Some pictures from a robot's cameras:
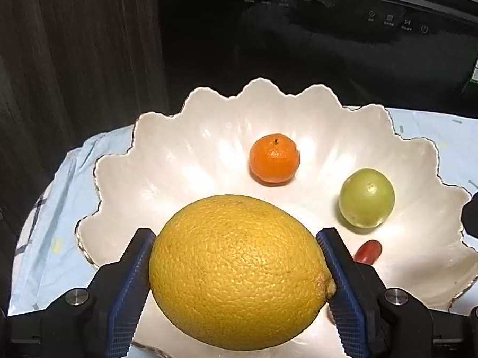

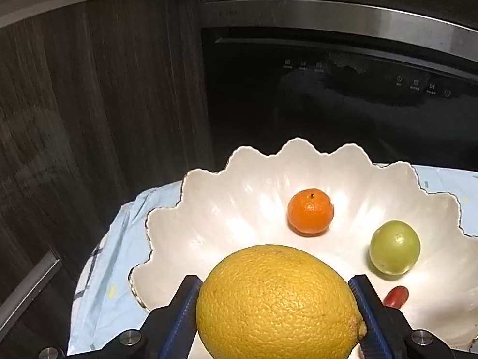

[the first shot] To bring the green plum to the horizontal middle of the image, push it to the left.
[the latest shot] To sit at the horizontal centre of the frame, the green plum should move left.
